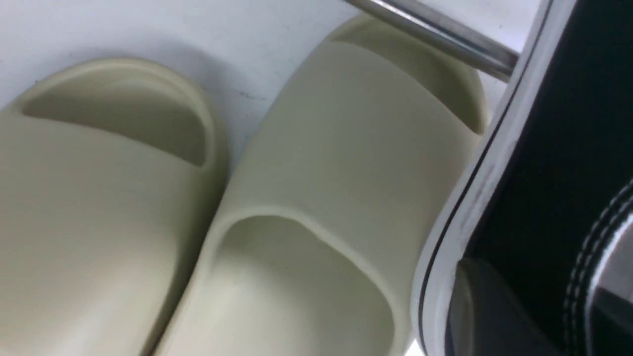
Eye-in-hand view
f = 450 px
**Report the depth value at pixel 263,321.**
Approximately 19.7 cm.

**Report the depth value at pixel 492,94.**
Approximately 23.7 cm.

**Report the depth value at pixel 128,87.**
Approximately 20.9 cm.

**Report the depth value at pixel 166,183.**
Approximately 17.6 cm.

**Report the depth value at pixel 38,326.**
Approximately 14.0 cm.

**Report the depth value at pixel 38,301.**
Approximately 14.2 cm.

